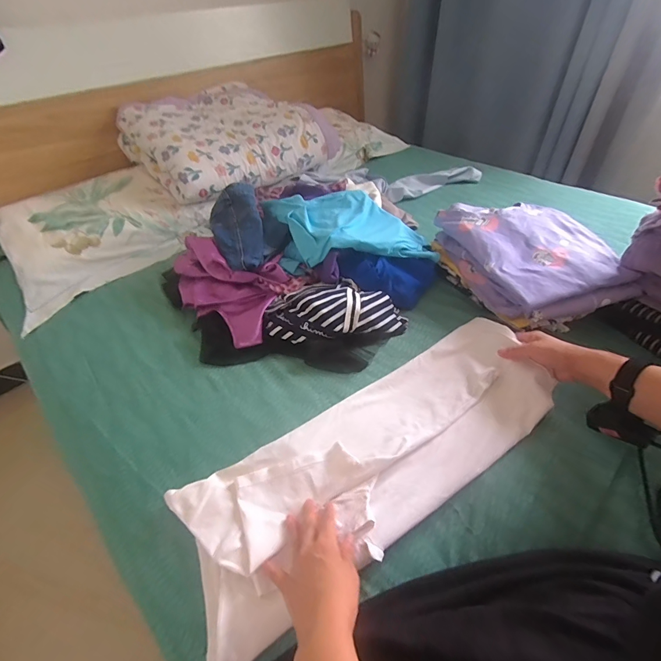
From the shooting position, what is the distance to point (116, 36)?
1.292 m

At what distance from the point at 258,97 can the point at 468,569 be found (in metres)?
1.416

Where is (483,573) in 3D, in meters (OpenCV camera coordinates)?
(0.159, 0.253, 0.380)

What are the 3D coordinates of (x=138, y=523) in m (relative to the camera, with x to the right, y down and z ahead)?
(-0.269, 0.270, 0.511)

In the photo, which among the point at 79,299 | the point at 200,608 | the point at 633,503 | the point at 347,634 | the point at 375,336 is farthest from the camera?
the point at 79,299

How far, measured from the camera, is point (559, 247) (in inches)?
27.37

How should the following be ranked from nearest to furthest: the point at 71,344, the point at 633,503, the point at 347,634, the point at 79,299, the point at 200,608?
the point at 347,634
the point at 200,608
the point at 633,503
the point at 71,344
the point at 79,299

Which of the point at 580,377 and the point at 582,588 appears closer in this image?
the point at 582,588

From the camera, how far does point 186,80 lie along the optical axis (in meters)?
1.374

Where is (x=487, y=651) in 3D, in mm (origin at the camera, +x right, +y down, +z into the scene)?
(131, 266, 303)

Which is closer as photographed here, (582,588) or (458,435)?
(582,588)

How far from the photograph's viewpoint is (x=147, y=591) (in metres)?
0.467

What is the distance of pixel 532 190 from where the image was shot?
1139 millimetres

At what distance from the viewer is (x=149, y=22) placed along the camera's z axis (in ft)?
4.236

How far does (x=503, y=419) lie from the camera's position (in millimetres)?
557

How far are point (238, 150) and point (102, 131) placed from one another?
18.32 inches

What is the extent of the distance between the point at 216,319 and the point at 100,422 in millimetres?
265

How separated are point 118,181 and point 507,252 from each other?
1.057 meters

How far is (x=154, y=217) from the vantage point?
96.7 centimetres

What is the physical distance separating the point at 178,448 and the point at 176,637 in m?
0.233

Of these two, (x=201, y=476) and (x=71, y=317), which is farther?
(x=71, y=317)

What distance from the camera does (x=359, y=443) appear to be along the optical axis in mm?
557

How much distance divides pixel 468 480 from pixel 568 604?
0.187 metres
